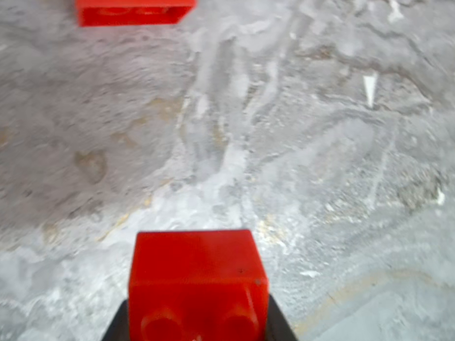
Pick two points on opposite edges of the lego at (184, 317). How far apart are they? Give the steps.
Actual size ≈ 3.0 cm
Edges: (128, 319), (266, 316)
Apparent size = √((266 - 128)² + (319 - 316)²) = 138 px
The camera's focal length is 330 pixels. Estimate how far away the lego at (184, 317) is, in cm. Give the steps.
Distance from the camera = focal length × actual size / apparent size = 330 × 3.0 / 138 = 7.2 cm
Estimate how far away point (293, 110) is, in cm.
18.5
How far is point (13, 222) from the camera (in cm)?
14.4
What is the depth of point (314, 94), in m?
0.19
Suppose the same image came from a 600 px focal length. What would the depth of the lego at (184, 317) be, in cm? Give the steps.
Distance from the camera = focal length × actual size / apparent size = 600 × 3.0 / 138 = 13.0 cm
